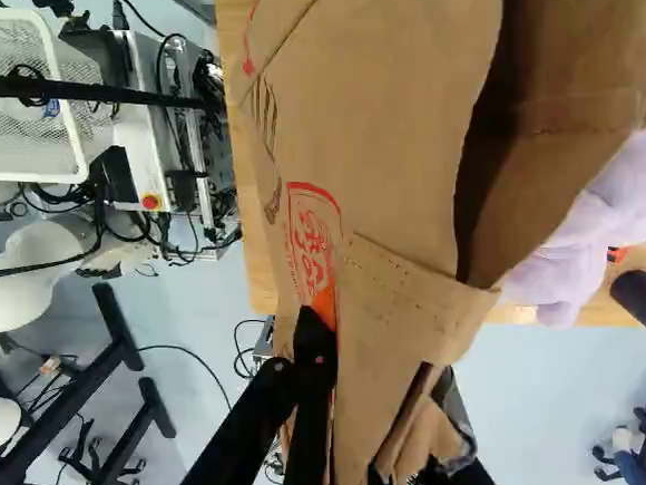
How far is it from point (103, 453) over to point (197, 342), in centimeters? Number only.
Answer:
148.5
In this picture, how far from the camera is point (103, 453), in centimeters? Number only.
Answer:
198.8
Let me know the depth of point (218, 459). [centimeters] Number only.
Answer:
8.6
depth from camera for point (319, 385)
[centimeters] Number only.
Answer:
11.3
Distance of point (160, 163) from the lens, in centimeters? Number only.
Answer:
60.4
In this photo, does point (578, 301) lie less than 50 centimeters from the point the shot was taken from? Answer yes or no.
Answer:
Yes.
